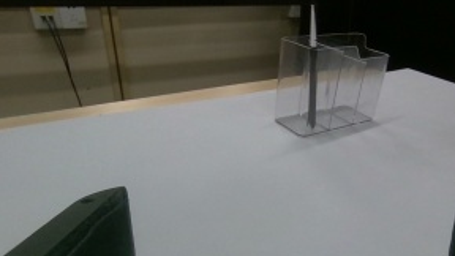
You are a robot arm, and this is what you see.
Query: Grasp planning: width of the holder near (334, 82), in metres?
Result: Something like 0.131 m.
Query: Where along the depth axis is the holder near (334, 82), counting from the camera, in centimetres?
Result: Roughly 38.2 cm from the viewpoint.
